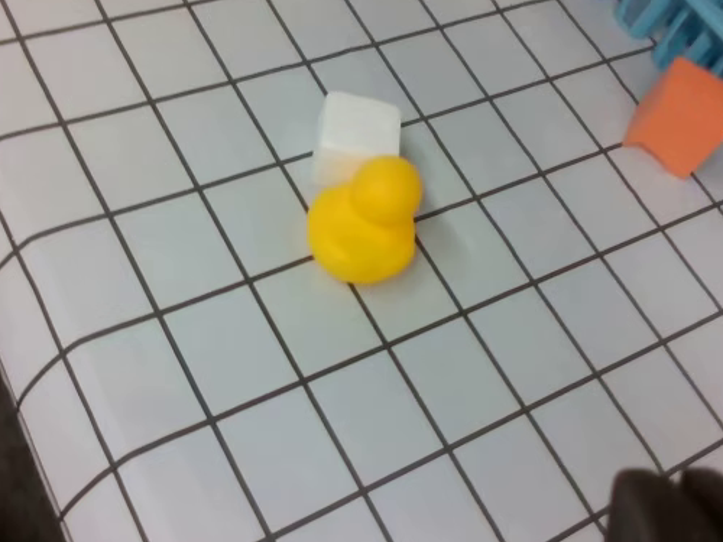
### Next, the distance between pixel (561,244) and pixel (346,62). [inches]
5.2 inches

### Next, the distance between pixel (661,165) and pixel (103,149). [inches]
10.6 inches

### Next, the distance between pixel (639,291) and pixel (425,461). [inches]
5.4 inches

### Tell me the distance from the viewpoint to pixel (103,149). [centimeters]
35.8 centimeters

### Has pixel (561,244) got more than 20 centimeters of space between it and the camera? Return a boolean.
True

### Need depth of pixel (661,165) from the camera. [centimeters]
44.9 centimeters

